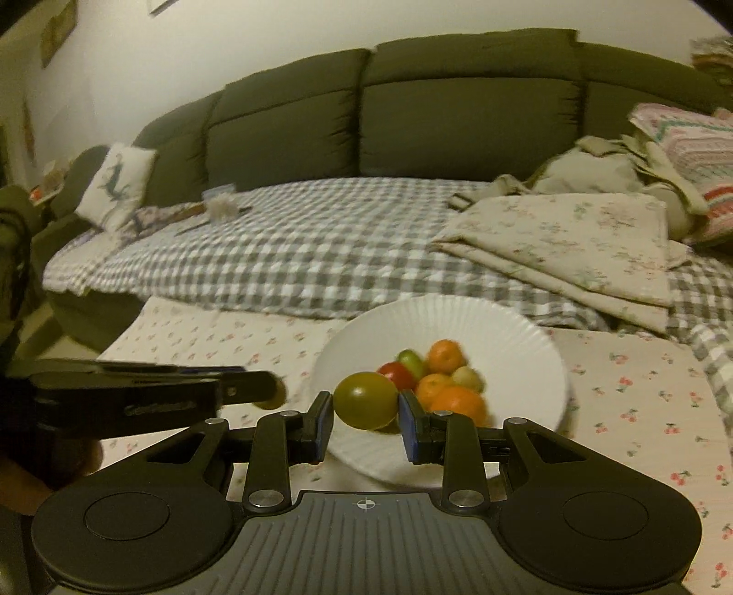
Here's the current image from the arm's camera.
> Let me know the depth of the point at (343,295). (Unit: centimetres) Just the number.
40.7
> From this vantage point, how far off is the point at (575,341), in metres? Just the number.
0.290
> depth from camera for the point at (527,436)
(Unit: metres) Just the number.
0.078
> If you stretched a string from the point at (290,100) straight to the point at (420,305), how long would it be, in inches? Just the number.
34.0
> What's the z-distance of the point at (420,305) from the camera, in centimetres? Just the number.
35.3
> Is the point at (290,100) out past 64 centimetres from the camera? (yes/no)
Yes.
